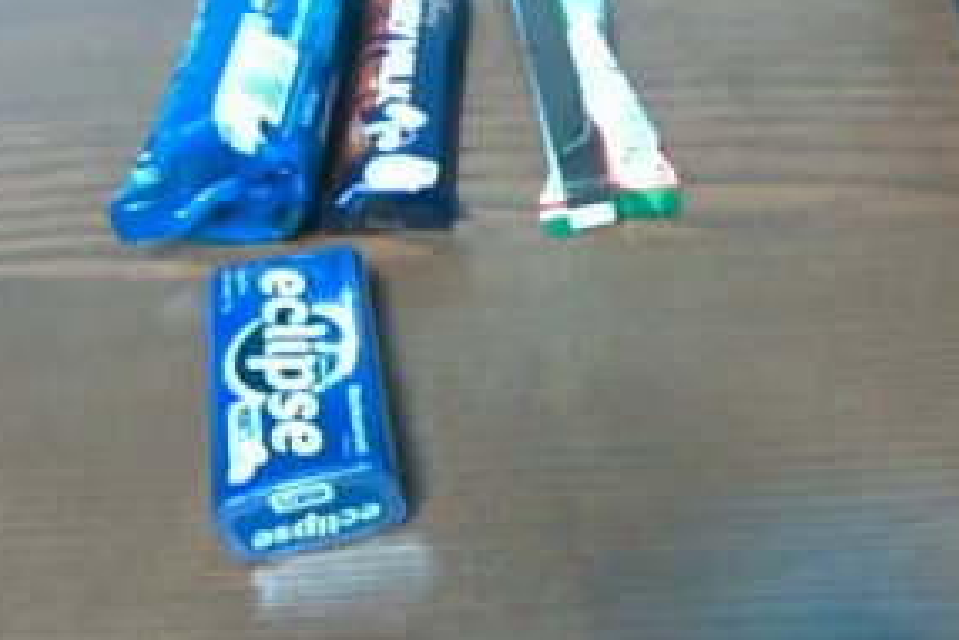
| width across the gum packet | 0.038 m |
